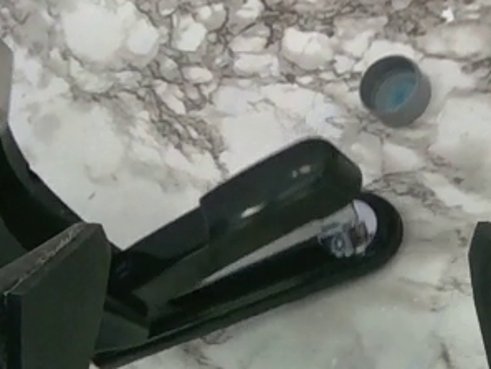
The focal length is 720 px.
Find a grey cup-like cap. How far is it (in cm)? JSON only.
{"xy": [392, 81], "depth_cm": 35.5}
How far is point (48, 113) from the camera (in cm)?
50.0
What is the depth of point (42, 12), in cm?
55.3
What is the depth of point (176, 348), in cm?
37.0
